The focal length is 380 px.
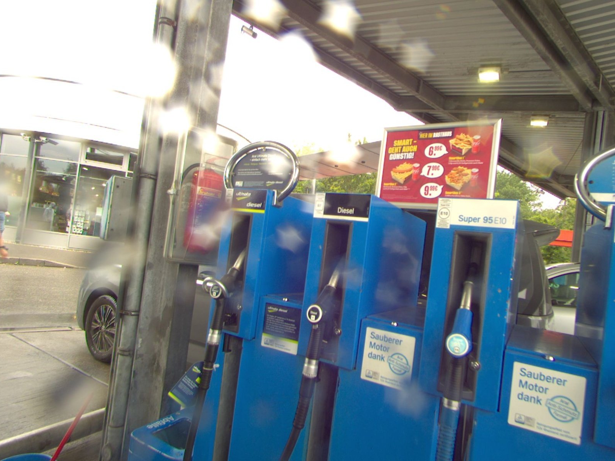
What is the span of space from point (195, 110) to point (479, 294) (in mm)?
1862

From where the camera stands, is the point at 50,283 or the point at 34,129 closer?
the point at 50,283

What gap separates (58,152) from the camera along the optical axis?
16002 millimetres

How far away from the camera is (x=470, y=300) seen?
220cm

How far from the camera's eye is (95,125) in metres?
13.1

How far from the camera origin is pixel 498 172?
1055mm

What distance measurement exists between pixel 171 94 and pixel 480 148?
5.17ft

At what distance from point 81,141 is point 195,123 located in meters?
13.7

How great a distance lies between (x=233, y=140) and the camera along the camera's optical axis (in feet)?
6.44

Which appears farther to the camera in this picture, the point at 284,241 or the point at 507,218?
the point at 284,241

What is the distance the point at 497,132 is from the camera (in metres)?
1.30

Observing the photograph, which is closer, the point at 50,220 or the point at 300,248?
the point at 300,248

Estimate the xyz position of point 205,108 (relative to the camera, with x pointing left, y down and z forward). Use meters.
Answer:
(0.51, -0.60, 1.95)

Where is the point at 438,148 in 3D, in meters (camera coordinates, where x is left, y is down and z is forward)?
(-0.43, -0.26, 1.25)

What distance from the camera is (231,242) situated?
1.94m

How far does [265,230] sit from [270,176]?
0.23 metres

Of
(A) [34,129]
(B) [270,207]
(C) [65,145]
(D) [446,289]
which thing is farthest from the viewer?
(C) [65,145]

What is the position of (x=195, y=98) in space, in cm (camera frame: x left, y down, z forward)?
(59, -66, 201)

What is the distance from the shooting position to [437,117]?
54.5 inches

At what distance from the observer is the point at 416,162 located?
1323 mm

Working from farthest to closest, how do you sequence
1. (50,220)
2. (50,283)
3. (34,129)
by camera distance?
1. (50,220)
2. (34,129)
3. (50,283)

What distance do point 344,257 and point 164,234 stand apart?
3.13 ft

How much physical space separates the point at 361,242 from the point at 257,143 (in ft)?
1.78
